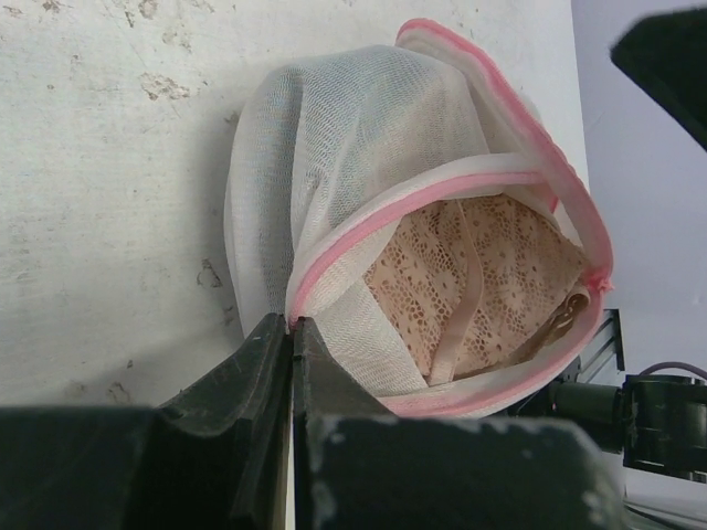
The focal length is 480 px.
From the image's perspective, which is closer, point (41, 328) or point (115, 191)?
point (41, 328)

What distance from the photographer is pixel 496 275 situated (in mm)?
212

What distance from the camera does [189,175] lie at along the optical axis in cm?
19.7

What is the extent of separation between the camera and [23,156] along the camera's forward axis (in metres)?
0.148

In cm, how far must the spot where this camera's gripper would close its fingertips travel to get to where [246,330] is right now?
2.9

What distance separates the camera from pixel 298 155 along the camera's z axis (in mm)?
157

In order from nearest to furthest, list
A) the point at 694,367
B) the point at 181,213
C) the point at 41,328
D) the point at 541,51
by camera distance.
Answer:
1. the point at 41,328
2. the point at 181,213
3. the point at 541,51
4. the point at 694,367

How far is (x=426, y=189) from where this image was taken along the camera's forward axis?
0.533ft

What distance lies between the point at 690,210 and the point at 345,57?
0.660m

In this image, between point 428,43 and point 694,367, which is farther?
point 694,367

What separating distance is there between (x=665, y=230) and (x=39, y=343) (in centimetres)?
75.8

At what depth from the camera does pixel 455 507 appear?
0.030 m

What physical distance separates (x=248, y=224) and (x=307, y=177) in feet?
0.091

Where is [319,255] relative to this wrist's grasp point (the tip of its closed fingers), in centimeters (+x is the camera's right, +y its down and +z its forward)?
(0.9, -2.2, -0.4)

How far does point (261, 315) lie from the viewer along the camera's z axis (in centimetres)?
16.3

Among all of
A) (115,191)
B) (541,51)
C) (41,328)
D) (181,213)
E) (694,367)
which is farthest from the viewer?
(694,367)

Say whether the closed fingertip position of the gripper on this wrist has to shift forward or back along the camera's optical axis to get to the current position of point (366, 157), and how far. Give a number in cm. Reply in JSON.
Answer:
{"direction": "forward", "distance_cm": 1.9}

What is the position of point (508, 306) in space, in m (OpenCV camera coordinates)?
(0.065, 0.018, 0.208)

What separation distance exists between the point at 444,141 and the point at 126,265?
0.134 m

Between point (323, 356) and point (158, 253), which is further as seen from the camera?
point (158, 253)

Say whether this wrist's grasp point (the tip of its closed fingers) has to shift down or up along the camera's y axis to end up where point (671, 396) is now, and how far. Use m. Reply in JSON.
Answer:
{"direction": "down", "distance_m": 0.090}

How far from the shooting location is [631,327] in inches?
28.88

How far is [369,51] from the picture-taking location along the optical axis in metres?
0.185

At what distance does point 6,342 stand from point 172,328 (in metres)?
0.059

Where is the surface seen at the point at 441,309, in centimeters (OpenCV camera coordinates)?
(3.5, 1.8, 20.0)

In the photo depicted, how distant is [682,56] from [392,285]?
10.9 cm

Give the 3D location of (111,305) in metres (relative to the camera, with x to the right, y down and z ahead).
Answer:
(-0.089, 0.015, 0.168)
